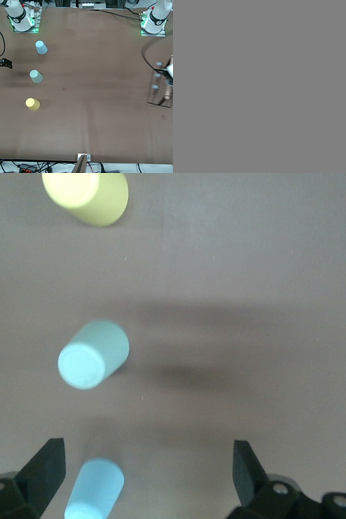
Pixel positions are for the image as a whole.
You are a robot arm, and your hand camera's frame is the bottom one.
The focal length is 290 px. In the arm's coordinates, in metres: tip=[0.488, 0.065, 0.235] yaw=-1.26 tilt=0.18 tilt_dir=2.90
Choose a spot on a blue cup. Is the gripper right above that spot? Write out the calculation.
Blue cup: at (94, 489)
Going straight down, the gripper lands at: (178, 339)
Offset right in the picture ≈ -0.118 m
Offset up in the picture ≈ -0.212 m
Picture right, in the arm's axes = (cos(yaw), sin(yaw)) = (cos(-1.26), sin(-1.26)) = (0.306, -0.952)
Picture up, in the arm's axes = (-sin(yaw), cos(yaw)) = (0.952, 0.306)
Move = offset right × picture right + offset up × picture up = -0.118 × (0.306, -0.952) + (-0.212) × (0.952, 0.306) = (-0.238, 0.047) m
Goal = tip + move = (0.488, 0.065) + (-0.238, 0.047) = (0.250, 0.112) m
Length of the move = √((-0.238)² + 0.047²) = 0.243 m
Lined up (within 0.02 m)? 0.243 ≥ 0.02, so no
